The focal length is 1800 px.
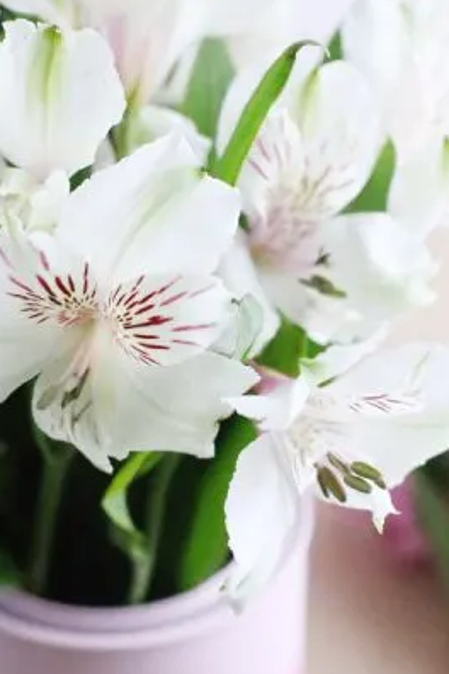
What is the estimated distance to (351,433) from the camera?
0.38m

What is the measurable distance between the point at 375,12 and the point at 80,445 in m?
0.12

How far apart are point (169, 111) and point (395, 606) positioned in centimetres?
32

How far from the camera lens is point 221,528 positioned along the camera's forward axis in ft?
1.46

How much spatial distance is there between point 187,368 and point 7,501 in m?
0.16

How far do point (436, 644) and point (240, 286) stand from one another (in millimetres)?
305

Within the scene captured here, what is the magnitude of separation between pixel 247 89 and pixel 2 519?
17 centimetres

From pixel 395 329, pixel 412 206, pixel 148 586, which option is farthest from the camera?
pixel 395 329

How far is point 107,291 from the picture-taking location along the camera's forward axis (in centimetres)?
34

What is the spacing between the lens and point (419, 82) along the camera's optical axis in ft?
1.36

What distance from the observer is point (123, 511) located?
0.41 metres

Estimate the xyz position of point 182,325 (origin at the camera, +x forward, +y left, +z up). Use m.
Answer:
(0.34, 0.01, 0.00)

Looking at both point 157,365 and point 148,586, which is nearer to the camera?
point 157,365

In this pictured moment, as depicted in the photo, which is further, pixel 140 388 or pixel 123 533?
pixel 123 533

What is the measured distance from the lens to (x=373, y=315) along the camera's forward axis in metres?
0.40

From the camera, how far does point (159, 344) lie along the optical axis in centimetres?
35

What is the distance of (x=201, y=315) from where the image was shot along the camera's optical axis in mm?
337

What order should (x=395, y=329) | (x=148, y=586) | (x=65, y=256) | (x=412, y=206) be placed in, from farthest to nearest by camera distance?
(x=395, y=329) > (x=148, y=586) > (x=412, y=206) > (x=65, y=256)

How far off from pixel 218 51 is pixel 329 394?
0.35ft

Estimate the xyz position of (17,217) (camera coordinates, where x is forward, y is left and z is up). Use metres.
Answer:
(0.34, 0.04, 0.02)

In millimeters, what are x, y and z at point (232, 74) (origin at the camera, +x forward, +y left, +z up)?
(442, -2, 65)

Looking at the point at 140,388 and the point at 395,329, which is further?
the point at 395,329

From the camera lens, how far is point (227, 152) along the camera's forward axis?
0.38 m
